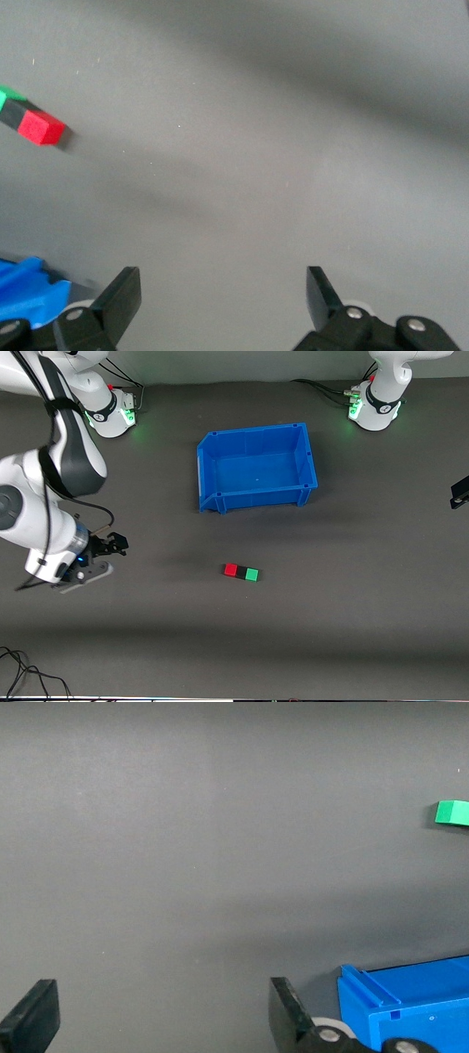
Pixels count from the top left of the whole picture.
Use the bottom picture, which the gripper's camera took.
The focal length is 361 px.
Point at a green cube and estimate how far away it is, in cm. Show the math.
Location: (455, 813)
Opposite edges: (454, 826), (456, 801)
Span in the image = √((456 - 454)² + (826 - 801)²) = 25 px
Real span ≈ 3.8 cm
Depth = focal length · real span / span in the image = 361 · 3.8 / 25 = 54.9 cm
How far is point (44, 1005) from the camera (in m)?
0.139
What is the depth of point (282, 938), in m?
0.610
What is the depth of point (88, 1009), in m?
0.626
